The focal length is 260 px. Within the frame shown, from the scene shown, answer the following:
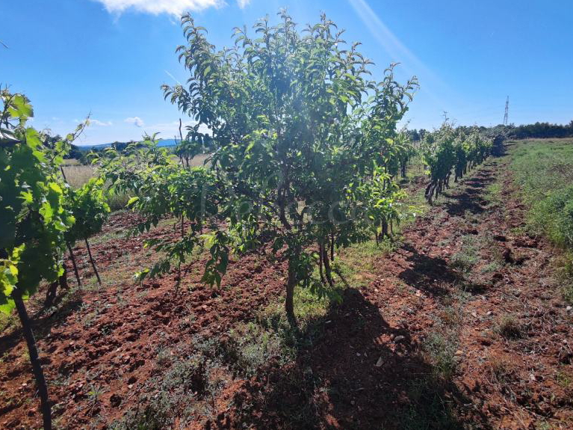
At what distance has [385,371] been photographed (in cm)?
392

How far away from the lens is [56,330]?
205 inches

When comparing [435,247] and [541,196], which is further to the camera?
[541,196]

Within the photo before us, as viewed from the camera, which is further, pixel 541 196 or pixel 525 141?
pixel 525 141

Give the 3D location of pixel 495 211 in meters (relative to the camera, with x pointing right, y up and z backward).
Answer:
(9.60, 0.21, -11.90)

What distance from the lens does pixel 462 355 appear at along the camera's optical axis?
407cm

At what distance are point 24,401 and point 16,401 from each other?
12 centimetres

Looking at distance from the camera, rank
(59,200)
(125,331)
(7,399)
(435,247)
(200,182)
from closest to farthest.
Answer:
(59,200), (200,182), (7,399), (125,331), (435,247)

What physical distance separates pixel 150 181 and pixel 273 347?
3261mm

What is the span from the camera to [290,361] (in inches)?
165

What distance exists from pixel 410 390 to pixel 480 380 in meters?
1.01

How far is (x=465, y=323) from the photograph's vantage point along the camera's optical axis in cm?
480

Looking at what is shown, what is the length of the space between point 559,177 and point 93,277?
22.6m

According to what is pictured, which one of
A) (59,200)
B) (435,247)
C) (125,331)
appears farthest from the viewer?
(435,247)

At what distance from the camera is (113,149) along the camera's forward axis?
3.58 meters

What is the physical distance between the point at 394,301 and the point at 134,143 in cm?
564

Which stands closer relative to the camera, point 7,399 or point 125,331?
point 7,399

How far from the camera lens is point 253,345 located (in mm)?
4490

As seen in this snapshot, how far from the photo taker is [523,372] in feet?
12.1

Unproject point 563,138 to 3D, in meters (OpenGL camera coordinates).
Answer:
(73.99, 20.54, -68.48)

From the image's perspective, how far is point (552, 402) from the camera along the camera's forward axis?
3242mm

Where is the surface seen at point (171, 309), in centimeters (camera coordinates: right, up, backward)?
(-243, -197, -557)

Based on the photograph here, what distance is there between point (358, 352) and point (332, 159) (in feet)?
10.2
